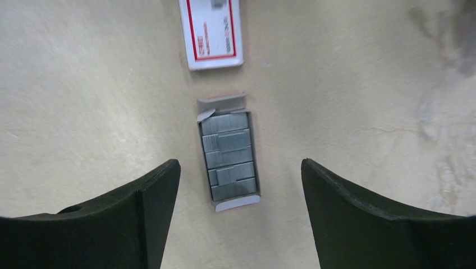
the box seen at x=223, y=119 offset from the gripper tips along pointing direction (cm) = 4.2
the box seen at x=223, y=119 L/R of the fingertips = left
